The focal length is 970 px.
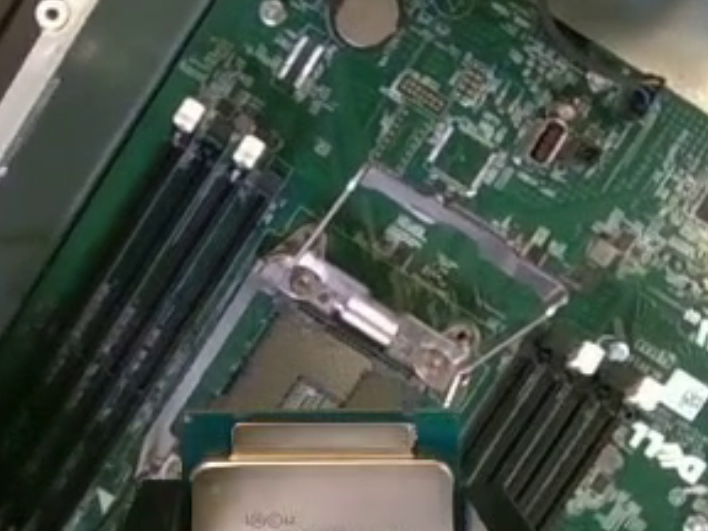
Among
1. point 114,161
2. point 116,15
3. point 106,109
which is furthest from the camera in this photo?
point 114,161

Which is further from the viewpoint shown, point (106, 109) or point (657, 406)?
point (657, 406)

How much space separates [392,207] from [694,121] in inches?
3.71

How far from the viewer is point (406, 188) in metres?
0.296

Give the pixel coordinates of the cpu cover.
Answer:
[468, 224]

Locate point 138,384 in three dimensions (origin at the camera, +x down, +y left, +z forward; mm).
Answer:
(37, 66, 293)

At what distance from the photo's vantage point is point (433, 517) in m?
0.142

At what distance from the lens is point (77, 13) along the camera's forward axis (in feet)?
0.461

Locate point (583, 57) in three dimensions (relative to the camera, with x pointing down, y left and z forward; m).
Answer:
(-0.058, -0.063, 0.276)

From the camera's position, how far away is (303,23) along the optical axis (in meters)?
0.291

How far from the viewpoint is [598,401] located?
0.298 meters

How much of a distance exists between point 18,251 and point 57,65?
12.1cm

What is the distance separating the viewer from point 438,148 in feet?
0.973

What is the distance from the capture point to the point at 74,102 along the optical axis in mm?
214

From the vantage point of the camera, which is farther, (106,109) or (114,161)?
(114,161)

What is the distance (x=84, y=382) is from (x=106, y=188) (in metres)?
0.060

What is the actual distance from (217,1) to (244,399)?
0.395ft

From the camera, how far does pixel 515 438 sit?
30.1 centimetres
